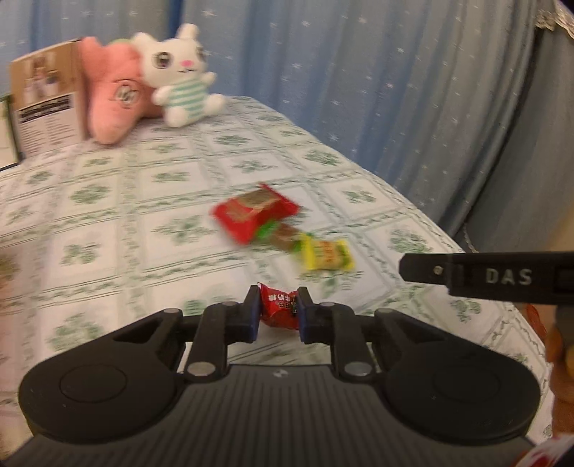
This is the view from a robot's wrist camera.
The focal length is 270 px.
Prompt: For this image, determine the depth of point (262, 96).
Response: 68.1 centimetres

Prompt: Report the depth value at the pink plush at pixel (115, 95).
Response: 33.9 centimetres

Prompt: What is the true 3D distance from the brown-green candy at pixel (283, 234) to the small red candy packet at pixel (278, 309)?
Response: 9.9 centimetres

